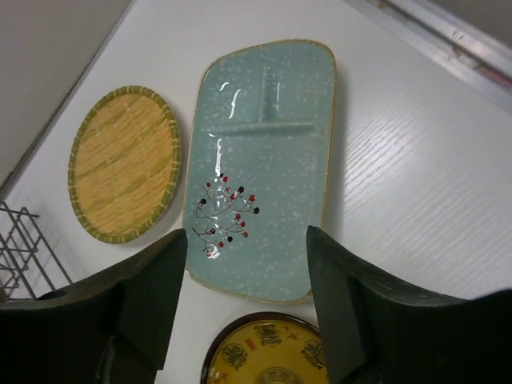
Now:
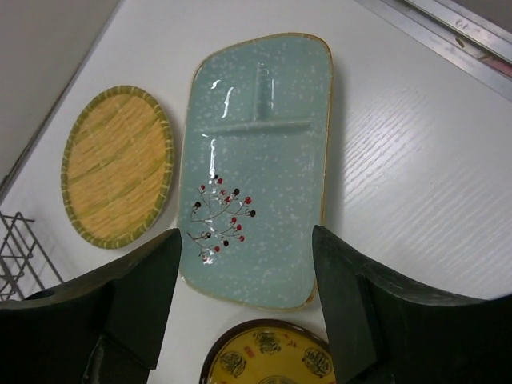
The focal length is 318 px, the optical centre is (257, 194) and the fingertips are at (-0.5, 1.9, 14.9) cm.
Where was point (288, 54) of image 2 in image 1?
[294, 59]
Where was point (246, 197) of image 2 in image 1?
[250, 194]
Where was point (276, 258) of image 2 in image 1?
[278, 254]
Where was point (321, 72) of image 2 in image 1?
[325, 77]
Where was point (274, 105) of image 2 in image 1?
[279, 107]
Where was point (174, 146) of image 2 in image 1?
[181, 145]
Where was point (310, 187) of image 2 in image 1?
[312, 186]
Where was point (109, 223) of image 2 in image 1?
[114, 219]
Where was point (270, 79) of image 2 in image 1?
[276, 83]
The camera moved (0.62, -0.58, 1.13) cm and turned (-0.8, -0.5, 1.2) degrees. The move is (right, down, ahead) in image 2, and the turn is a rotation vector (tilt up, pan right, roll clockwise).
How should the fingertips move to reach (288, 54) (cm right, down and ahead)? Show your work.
In image 1: (294, 59)
Lens distortion: small
Corrected for the turn = (294, 59) rotated by (0.8, 0.5, -1.2) degrees = (294, 53)
Disparity in x = 294 - 288 = 6 px, too small to triangulate
Estimated depth: about 26.2 cm
Right of the camera = (x - centre x) * depth / focal length = (288 - 257) * 26.2 / 318 = 2.6 cm
Down from the camera = (y - centre y) * depth / focal length = (54 - 194) * 26.2 / 318 = -11.5 cm
Offset = (right, down, depth) - fingertips = (2.6, -11.5, 26.2) - (-0.5, 1.9, 14.9) = (3.1, -13.4, 11.3) cm
Between the fingers? no
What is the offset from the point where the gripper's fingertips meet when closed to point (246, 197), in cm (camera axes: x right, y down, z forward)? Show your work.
In image 1: (250, 194)
Lens distortion: small
Corrected for the turn = (250, 194) rotated by (0.8, 0.5, -1.2) degrees = (253, 190)
Disparity in x = 253 - 246 = 7 px, too small to triangulate
Estimated depth: about 27.6 cm
Right of the camera = (x - centre x) * depth / focal length = (246 - 257) * 27.6 / 318 = -1.0 cm
Down from the camera = (y - centre y) * depth / focal length = (197 - 194) * 27.6 / 318 = 0.3 cm
Offset = (right, down, depth) - fingertips = (-1.0, 0.3, 27.6) - (-0.5, 1.9, 14.9) = (-0.5, -1.6, 12.7) cm
Between the fingers? no
